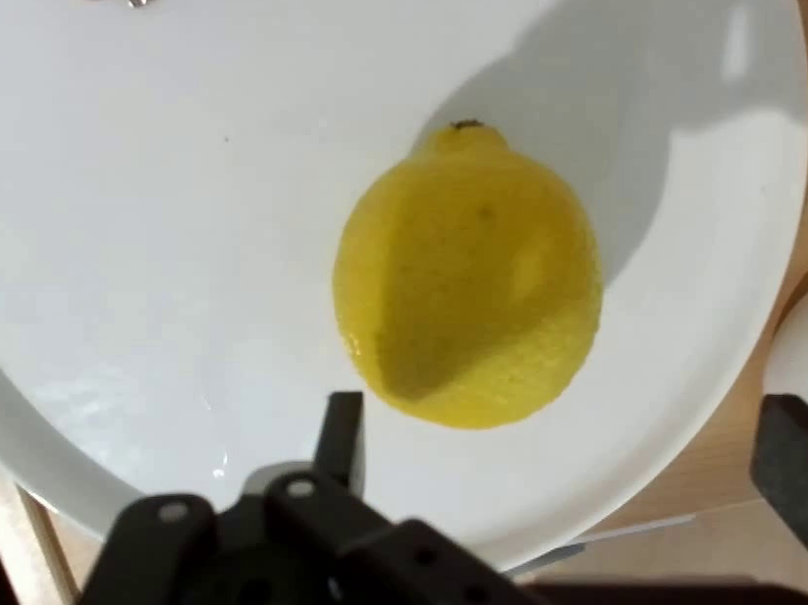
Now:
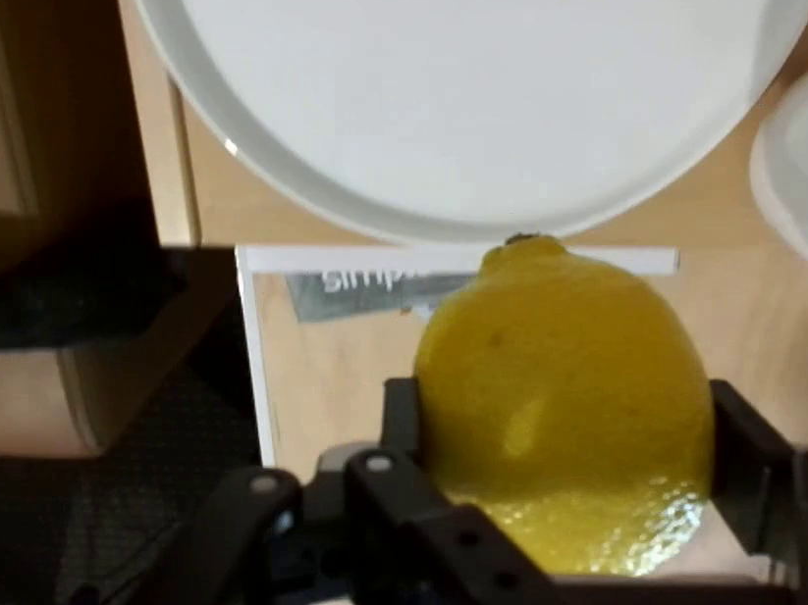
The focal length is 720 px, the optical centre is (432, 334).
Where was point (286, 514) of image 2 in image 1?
on the gripper
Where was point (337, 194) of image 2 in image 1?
hidden
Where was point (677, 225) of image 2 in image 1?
[692, 486]
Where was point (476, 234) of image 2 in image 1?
hidden
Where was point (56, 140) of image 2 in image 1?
out of view
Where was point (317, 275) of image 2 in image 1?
out of view
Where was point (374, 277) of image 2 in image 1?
hidden
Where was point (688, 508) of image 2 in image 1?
moved
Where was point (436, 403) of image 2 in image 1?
moved
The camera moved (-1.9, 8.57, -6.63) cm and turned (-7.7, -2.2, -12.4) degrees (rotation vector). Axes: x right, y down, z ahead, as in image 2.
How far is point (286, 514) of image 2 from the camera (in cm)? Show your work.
Same point in image 1: it moves with the camera, so can't triangulate
Depth ≈ 10.8 cm
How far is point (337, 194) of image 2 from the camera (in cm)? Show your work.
Same point in image 1: hidden, so can't triangulate
Depth ≈ 30.8 cm
